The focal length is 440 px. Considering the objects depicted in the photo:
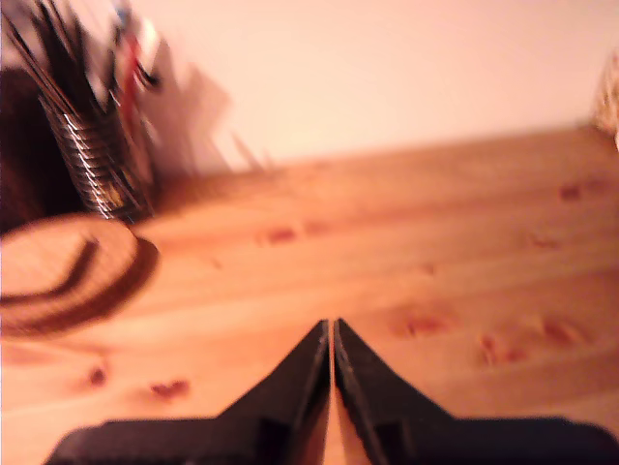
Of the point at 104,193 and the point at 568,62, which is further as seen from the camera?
the point at 568,62

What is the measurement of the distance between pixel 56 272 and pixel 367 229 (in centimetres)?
39.7

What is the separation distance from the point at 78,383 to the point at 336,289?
0.28 metres

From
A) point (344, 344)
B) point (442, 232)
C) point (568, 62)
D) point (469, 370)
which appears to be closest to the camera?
point (344, 344)

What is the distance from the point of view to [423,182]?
0.73 m

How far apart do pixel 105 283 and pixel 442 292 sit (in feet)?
1.27

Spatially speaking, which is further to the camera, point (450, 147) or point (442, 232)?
point (450, 147)

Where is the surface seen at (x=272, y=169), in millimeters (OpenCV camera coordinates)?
(-74, -123, 799)

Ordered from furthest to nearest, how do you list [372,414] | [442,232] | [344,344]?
[442,232], [344,344], [372,414]

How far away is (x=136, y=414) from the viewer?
387mm

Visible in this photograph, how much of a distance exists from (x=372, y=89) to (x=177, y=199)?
37.7cm

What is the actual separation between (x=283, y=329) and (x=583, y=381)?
11.14 inches

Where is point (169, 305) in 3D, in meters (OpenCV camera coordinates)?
(-0.165, 0.080, 0.506)

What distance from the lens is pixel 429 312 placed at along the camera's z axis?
474mm

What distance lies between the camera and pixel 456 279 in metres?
0.52

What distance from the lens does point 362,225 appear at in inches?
24.76

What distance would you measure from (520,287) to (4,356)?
1.848ft

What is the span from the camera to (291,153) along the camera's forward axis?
78.8 cm

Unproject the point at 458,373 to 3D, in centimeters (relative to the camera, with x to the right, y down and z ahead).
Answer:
(13.5, 12.7, 40.5)

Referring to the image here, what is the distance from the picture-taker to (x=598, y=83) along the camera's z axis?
81.5 cm

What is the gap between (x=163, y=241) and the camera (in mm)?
623

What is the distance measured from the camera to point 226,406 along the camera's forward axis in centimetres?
38.9

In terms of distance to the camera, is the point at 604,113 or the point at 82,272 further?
the point at 604,113
